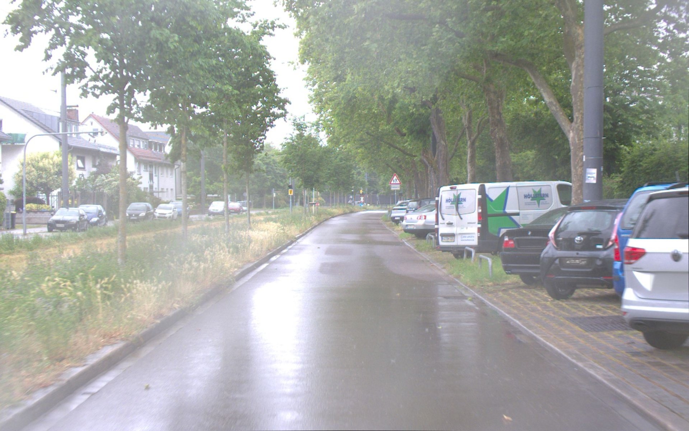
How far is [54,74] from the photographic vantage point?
17.1 meters

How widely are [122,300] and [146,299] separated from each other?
676 millimetres

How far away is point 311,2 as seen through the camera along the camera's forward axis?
32499mm

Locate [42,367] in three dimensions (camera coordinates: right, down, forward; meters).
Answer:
(-2.47, 1.28, 10.10)

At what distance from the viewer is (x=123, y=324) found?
12813mm

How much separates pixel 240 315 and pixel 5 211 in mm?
56458

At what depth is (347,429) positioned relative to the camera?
26.9 ft

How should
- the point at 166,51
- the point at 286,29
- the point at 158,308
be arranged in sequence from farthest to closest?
1. the point at 286,29
2. the point at 166,51
3. the point at 158,308

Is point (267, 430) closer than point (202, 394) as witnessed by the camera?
Yes

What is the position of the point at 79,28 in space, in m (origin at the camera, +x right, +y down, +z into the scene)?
(-3.62, -2.49, 16.94)

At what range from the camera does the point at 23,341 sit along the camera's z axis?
33.4 ft

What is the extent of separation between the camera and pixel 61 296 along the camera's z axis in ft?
42.0

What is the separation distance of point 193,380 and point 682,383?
4.04 m

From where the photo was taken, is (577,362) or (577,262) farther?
(577,262)

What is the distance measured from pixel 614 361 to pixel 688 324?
33.8 inches

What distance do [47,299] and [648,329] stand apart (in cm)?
611

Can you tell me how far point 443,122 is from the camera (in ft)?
215

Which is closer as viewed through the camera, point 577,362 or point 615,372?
point 615,372

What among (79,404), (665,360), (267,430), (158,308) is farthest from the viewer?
(158,308)

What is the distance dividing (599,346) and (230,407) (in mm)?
5043

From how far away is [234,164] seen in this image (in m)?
38.7

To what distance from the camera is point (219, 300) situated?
1842cm

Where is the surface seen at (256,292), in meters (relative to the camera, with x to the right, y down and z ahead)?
(-1.42, 1.32, 20.24)
